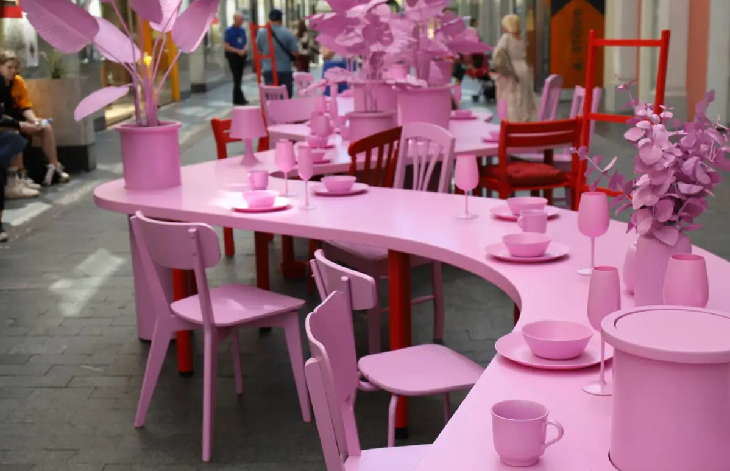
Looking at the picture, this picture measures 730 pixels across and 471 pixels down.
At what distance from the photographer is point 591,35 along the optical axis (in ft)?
13.2

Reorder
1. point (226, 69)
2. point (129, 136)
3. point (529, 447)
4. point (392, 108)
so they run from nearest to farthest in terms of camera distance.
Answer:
point (529, 447) → point (129, 136) → point (392, 108) → point (226, 69)

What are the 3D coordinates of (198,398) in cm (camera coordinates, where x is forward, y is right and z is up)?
(391, -66, -65)

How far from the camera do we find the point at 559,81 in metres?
7.21

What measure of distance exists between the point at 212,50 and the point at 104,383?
1886 centimetres

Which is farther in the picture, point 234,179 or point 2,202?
point 2,202

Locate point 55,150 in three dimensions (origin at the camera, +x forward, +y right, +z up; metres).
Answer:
(9.21, -2.87, 0.79)

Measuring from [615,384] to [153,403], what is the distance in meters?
2.74

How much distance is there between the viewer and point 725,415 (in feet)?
4.49

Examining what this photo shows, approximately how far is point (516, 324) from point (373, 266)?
1952 millimetres

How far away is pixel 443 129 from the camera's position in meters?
4.65

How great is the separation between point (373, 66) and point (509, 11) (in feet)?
68.3

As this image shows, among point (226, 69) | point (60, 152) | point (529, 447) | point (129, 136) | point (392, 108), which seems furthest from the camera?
point (226, 69)

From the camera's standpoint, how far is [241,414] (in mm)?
3750

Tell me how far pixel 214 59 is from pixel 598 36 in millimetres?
9380

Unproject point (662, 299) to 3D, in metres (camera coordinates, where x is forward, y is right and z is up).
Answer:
(2.21, 0.67, -0.15)

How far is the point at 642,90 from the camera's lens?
1395 cm

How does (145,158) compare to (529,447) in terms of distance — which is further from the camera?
(145,158)

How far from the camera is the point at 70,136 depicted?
9.70 metres

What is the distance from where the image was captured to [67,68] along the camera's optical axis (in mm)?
9802

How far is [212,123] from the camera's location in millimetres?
5939

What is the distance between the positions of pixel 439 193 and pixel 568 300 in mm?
1707
